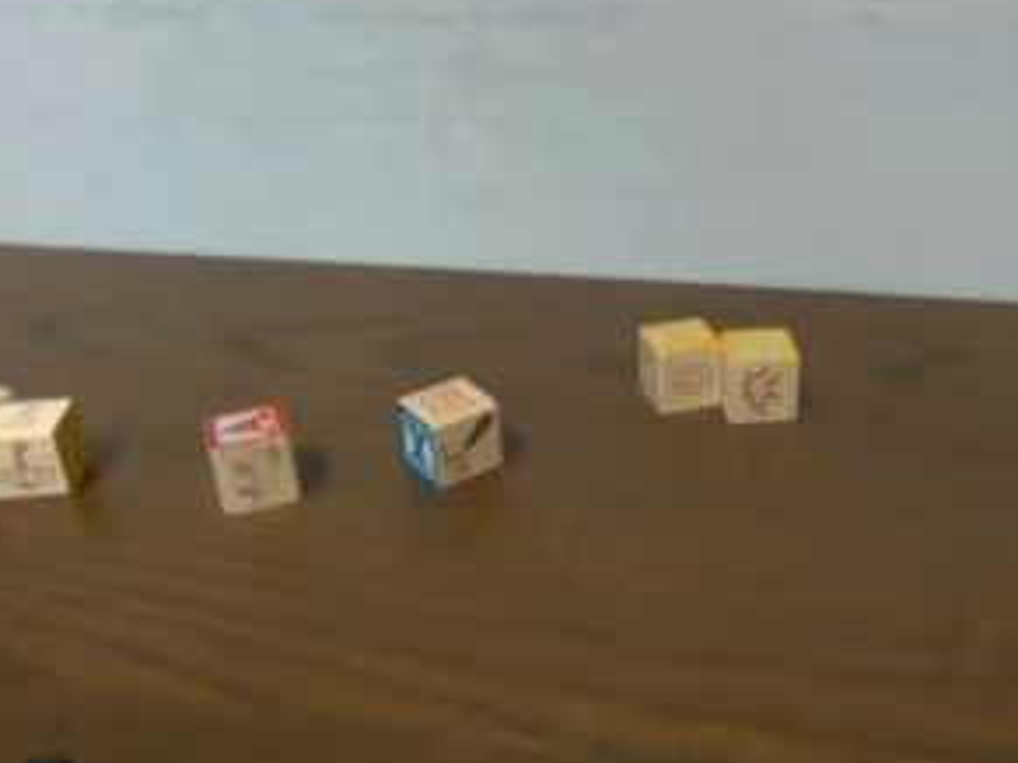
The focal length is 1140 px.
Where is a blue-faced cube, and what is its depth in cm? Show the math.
Position in the image: (453, 421)
Edges: (435, 385), (466, 478)
Size in pixels = √((466 - 435)² + (478 - 385)²) = 98 px
True size ≈ 3.8 cm
Depth = focal length · true size / size in pixels = 1140 · 3.8 / 98 = 44.2 cm
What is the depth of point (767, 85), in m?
0.545
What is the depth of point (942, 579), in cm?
39.0
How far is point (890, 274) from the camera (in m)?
0.580
